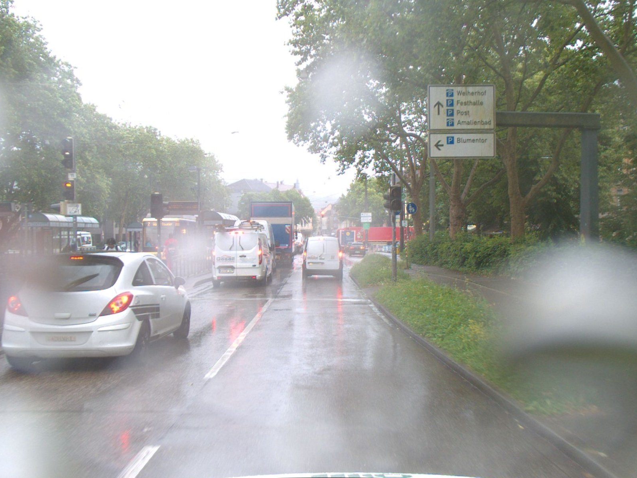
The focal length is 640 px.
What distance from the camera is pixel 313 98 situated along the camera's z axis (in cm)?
3513

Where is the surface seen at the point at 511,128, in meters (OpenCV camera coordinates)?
(5.19, -2.82, 17.18)

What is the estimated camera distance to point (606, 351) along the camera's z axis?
28.4 feet

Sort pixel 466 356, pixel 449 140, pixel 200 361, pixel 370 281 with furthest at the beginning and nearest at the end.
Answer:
pixel 370 281 → pixel 449 140 → pixel 200 361 → pixel 466 356

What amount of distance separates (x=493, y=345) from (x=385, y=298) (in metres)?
8.91

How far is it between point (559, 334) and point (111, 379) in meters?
6.93

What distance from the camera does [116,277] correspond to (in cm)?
784

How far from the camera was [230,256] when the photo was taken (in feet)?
74.7

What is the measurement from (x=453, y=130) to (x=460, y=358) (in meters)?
10.0

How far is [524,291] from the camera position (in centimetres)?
1769

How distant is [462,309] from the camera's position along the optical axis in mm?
11729

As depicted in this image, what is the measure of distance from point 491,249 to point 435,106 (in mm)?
9182

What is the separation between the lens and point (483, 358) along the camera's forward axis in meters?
7.90

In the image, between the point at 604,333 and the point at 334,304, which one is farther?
the point at 334,304

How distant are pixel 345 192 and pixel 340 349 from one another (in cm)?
802

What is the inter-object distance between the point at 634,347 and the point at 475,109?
977cm

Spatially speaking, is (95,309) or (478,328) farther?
(478,328)

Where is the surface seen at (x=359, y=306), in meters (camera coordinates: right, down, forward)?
(1.12, 1.74, 17.47)

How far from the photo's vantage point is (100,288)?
812 centimetres

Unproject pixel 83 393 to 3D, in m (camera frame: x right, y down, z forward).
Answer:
(-2.74, 1.72, 7.55)

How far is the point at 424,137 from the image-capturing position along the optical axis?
17.6 metres

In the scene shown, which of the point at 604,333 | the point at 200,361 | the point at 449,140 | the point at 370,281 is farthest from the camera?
the point at 370,281
